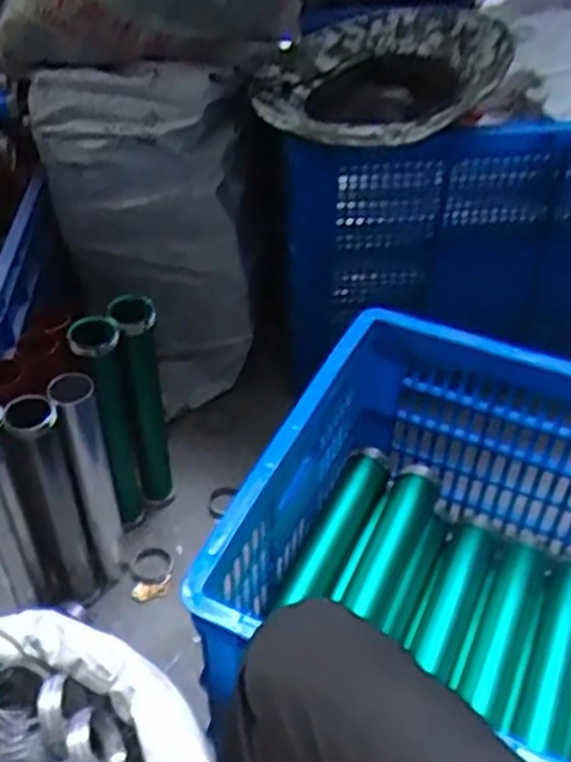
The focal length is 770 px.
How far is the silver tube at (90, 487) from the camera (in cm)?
98.4
